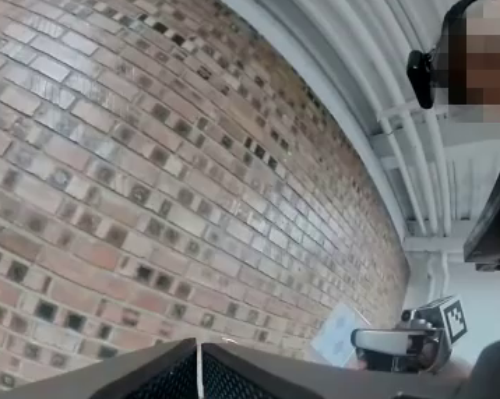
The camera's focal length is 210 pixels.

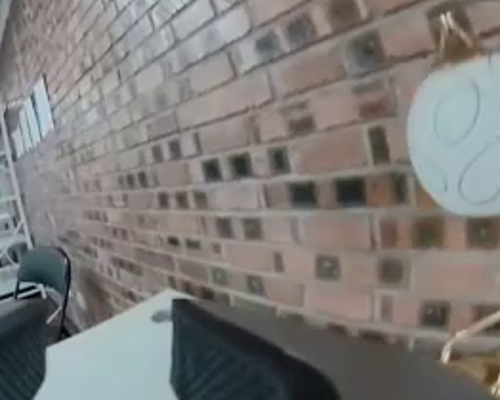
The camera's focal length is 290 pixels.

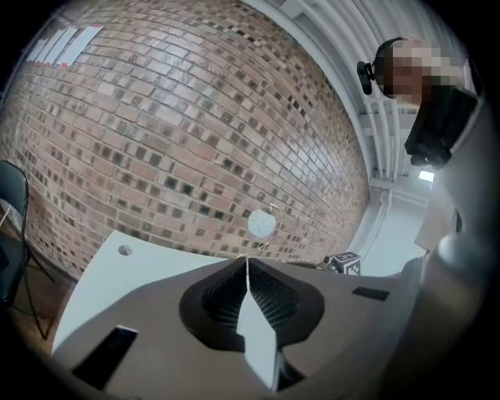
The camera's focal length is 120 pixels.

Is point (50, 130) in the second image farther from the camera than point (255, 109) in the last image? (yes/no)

Yes.

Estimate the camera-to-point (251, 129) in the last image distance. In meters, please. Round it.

Roughly 0.53 m.

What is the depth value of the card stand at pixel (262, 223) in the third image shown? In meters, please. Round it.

Roughly 0.55 m.

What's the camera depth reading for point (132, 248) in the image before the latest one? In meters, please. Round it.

Roughly 0.91 m.

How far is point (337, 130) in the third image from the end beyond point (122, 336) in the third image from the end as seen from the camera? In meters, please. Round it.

Roughly 0.88 m.

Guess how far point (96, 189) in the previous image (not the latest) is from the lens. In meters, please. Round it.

Roughly 0.97 m.

